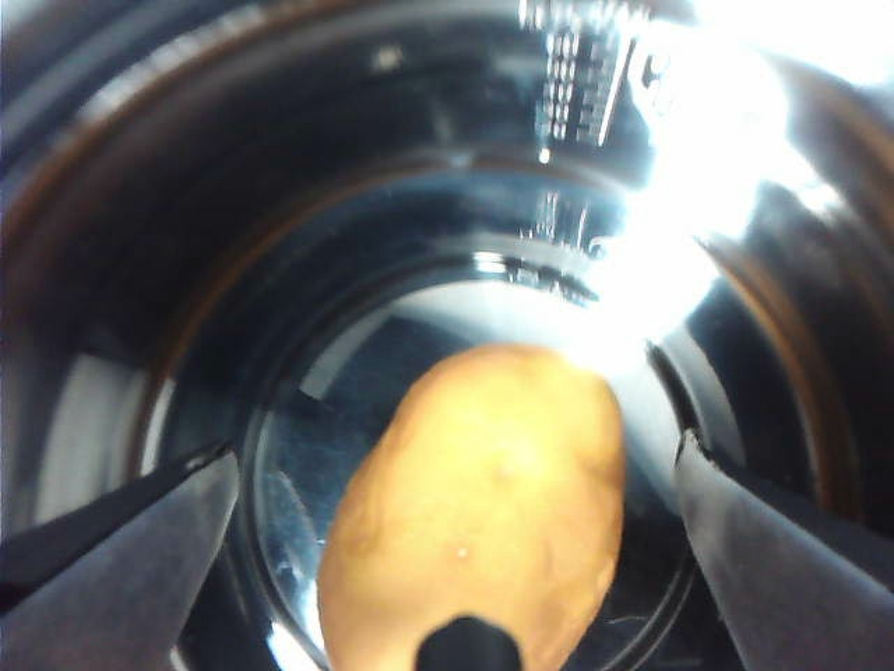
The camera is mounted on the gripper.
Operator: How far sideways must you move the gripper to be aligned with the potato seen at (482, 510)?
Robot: 0.2 inches right
